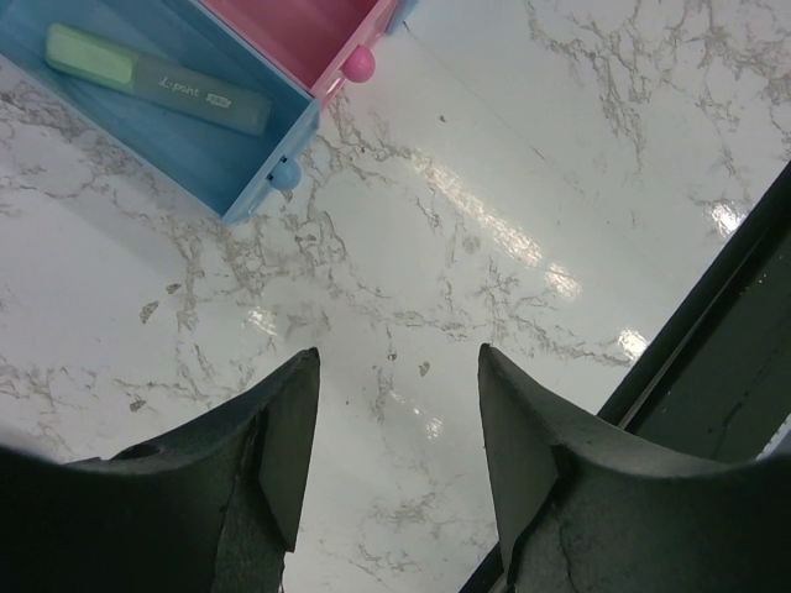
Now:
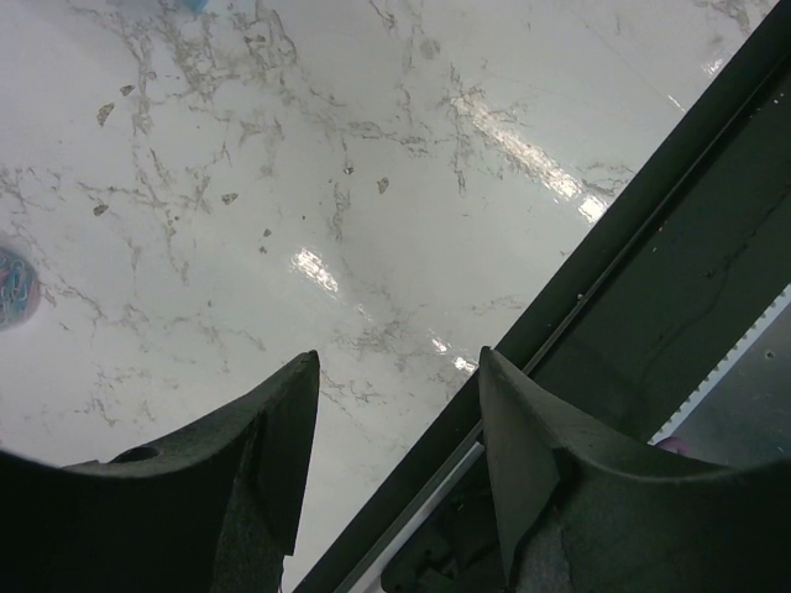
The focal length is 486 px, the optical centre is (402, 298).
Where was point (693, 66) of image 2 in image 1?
[695, 253]
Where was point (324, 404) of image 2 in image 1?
[360, 576]
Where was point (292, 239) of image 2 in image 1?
[335, 423]
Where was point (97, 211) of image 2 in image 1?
[133, 407]
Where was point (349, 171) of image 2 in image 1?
[392, 357]
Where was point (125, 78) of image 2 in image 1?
[172, 277]
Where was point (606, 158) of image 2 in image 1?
[623, 334]
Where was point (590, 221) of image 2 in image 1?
[609, 389]
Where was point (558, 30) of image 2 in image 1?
[583, 225]
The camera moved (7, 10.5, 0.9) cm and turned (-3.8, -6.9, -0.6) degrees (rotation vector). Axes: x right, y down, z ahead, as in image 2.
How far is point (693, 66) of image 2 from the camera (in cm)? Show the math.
Same point in image 1: (695, 253)
Lens distortion: small
Corrected for the turn = (695, 253) rotated by (3.8, 6.9, 0.6) degrees = (785, 219)
Parallax in y = 219 - 66 = 153 px
Pixels from centre = 219 - 298 = -79 px
Depth = (focal length · move down - pixels from centre · move ahead) / parallax = (486 · 10.5 - (-79) · 0.9) / 153 = (5103 - (-71.1)) / 153 = 5174.1 / 153 = 33.8 cm
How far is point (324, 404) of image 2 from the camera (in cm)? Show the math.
Same point in image 1: (360, 576)
Lens distortion: small
Corrected for the turn = (360, 576) rotated by (3.8, 6.9, 0.6) degrees = (416, 534)
Parallax in y = 534 - 404 = 130 px
Pixels from centre = 534 - 298 = 236 px
Depth = (focal length · move down - pixels from centre · move ahead) / parallax = (486 · 10.5 - 236 · 0.9) / 130 = (5103 - 212.4) / 130 = 4890.6 / 130 = 37.6 cm
